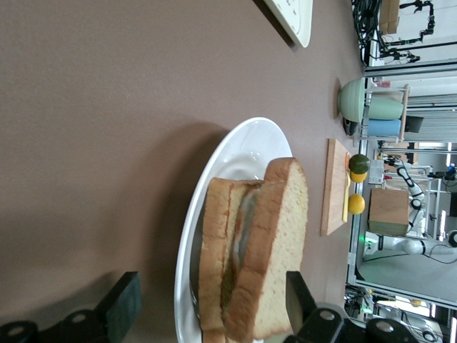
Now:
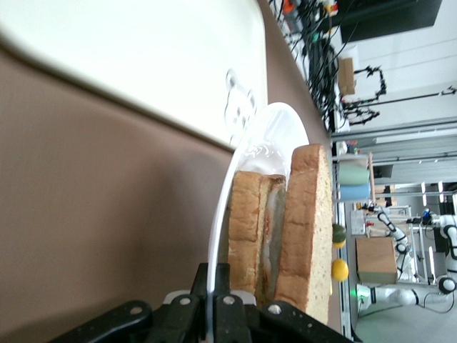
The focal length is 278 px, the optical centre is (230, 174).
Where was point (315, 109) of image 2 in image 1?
[354, 33]
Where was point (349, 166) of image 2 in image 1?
[382, 99]
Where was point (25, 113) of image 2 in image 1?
out of view
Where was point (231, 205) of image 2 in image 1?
moved
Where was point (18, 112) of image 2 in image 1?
out of view
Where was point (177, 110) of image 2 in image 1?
out of view
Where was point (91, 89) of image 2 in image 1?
out of view
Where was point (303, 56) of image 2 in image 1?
out of view
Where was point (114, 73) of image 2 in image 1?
out of view
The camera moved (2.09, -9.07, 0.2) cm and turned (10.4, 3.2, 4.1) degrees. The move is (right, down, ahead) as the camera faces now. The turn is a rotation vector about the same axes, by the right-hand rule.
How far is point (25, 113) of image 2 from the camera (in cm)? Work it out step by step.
In image 1: out of view, so can't triangulate
Depth by eye ≈ 13.8 cm
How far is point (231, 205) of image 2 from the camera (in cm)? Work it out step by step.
In image 1: it moved, so can't triangulate
Depth by eye ≈ 15.7 cm
